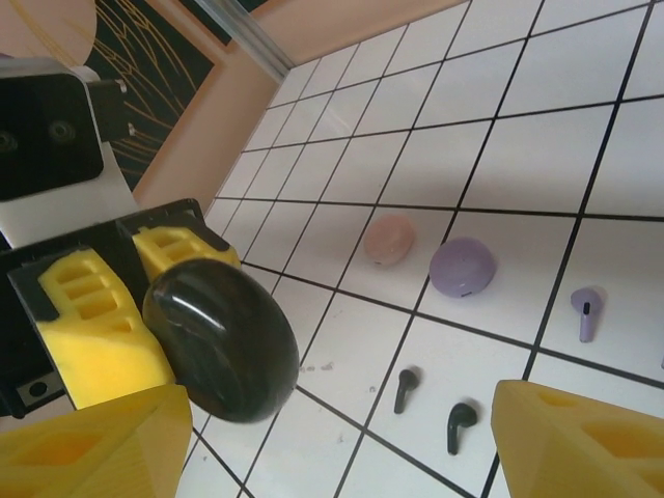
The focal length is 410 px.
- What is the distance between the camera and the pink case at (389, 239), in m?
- Roughly 0.375 meters.
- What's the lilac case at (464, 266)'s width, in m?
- The lilac case at (464, 266): about 0.049 meters.
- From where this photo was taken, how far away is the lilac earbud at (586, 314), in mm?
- 242 millimeters.
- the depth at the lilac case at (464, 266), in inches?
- I'd say 12.0 inches.
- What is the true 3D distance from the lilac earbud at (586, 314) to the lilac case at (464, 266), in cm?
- ~8.6 centimeters
